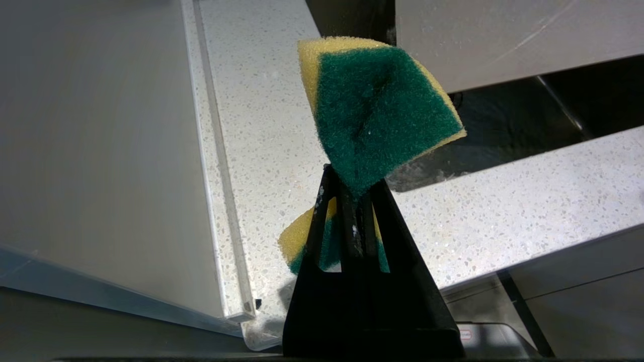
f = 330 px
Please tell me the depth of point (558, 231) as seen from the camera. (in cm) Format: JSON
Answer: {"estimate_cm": 31.2}
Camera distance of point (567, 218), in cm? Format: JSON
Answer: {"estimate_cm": 31.7}
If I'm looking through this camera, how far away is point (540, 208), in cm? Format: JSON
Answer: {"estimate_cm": 32.2}
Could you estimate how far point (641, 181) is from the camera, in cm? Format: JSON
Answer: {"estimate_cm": 33.1}
